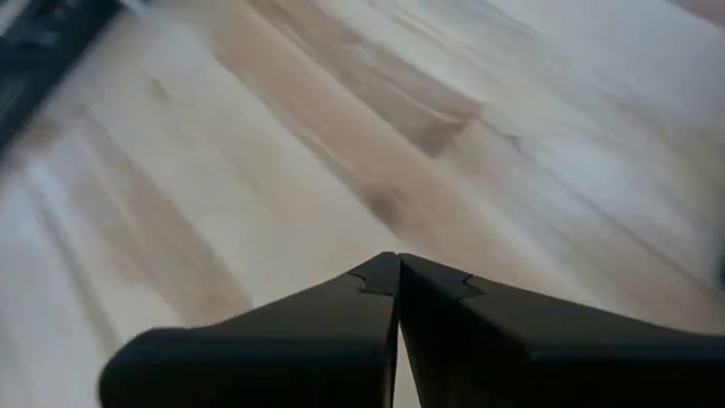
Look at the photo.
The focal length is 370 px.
Question: how far is the surface at 48,211 from the surface at 449,175 in real life
Answer: 308 millimetres

Question: Camera distance of the surface at 150,48?
Answer: 283 millimetres

Question: Distance from the surface at 178,277 to the surface at 31,234?
Answer: 154 millimetres

Question: How far is the surface at 178,277 from where the picture was taken?
Answer: 236 millimetres

Question: distance from the surface at 616,288 to the surface at 86,343?
Answer: 320 millimetres

Question: Range to the surface at 449,175?
Answer: 193 millimetres

Question: The surface at 48,211: less than 500 millimetres from camera? Answer yes or no.
Answer: yes

